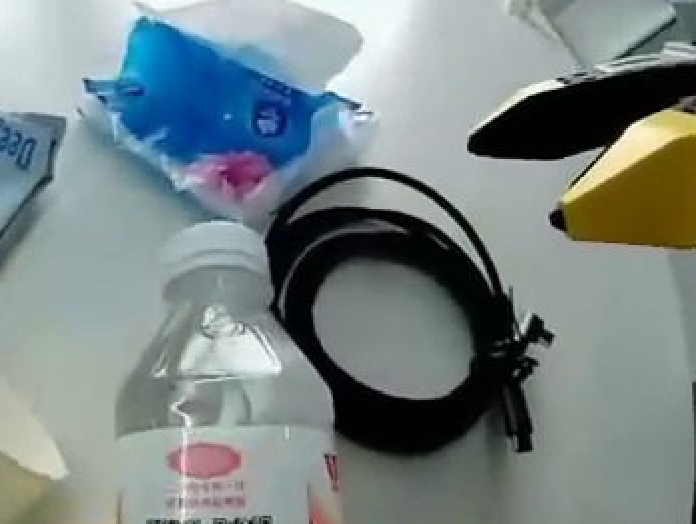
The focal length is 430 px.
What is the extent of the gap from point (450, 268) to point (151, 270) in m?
0.13

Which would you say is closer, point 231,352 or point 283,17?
point 231,352

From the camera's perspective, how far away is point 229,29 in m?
0.19

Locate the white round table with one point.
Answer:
[95, 5]

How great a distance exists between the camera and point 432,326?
0.18 meters

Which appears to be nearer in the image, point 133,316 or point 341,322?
point 133,316

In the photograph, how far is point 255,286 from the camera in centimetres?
11.6

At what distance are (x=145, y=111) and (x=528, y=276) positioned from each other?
0.22m

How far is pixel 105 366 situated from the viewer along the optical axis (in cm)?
13.4

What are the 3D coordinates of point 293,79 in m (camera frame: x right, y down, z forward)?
(-0.021, -0.085, 0.184)

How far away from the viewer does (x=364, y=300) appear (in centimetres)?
17.9

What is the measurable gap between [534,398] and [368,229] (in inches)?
4.30

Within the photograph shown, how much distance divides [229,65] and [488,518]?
0.774 feet

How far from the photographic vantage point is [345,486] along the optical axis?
13.6 centimetres

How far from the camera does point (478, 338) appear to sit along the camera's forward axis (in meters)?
0.18

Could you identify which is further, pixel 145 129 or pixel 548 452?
pixel 145 129

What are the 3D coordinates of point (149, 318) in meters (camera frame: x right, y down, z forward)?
(-0.075, 0.020, 0.148)

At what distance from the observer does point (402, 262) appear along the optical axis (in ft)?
0.64
